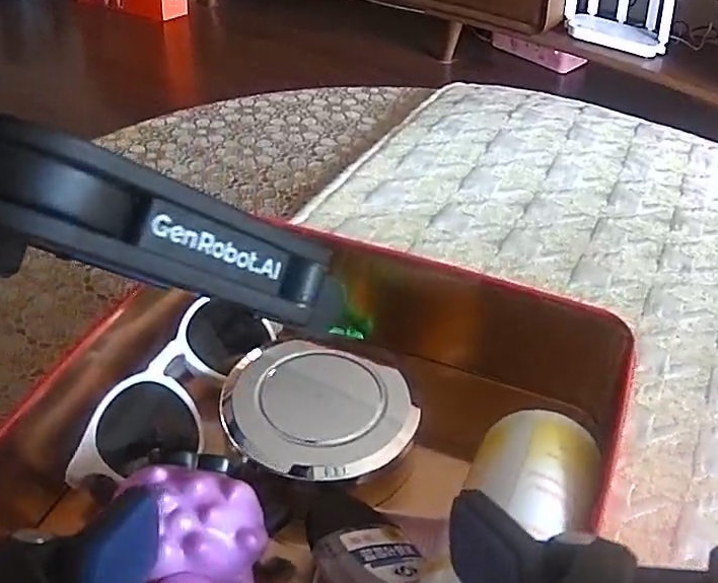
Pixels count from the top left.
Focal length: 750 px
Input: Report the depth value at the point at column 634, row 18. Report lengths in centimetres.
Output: 166.0 cm.
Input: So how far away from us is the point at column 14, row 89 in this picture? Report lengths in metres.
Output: 1.824 m.
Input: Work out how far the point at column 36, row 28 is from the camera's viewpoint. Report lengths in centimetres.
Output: 217.6 cm.
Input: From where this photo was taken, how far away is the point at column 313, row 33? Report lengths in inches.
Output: 79.1 in.
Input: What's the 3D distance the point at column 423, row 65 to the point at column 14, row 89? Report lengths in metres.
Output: 1.078 m.
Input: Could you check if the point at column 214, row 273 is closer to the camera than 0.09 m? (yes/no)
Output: No.
